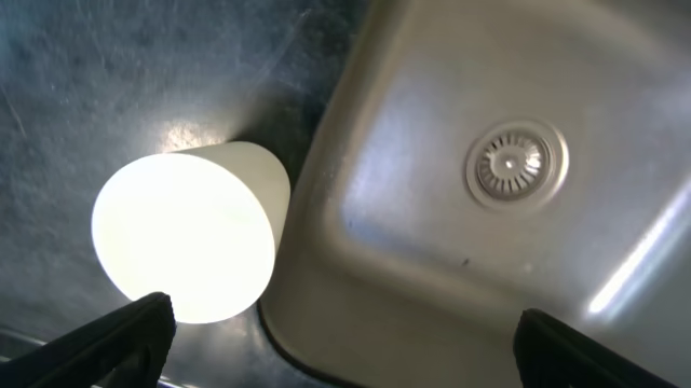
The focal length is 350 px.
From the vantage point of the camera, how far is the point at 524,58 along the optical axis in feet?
0.68

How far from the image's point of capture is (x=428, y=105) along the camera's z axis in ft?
0.71

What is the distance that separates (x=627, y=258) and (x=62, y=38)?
0.40 metres

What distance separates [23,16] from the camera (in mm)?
202

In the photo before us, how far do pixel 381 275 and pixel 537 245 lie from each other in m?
0.11

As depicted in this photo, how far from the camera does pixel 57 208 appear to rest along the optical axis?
0.796ft

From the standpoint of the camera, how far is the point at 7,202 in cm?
24.2

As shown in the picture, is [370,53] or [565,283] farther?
[565,283]

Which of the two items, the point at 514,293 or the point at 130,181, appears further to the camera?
the point at 514,293

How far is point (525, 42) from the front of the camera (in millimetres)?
204

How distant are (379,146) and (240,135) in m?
0.09

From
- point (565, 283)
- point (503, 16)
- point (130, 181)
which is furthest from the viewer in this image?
point (565, 283)

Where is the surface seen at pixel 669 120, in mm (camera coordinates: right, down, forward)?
(202, -49, 217)

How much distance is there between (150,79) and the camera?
0.692ft

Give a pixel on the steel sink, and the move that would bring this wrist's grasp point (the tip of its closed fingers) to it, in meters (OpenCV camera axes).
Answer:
(454, 268), offset (0.079, 0.023, 0.161)

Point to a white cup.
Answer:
(185, 237)

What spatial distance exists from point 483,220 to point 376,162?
0.282 ft

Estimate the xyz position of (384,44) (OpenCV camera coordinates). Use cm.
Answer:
(2.3, -9.0, 20.5)

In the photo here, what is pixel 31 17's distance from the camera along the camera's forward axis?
0.660ft
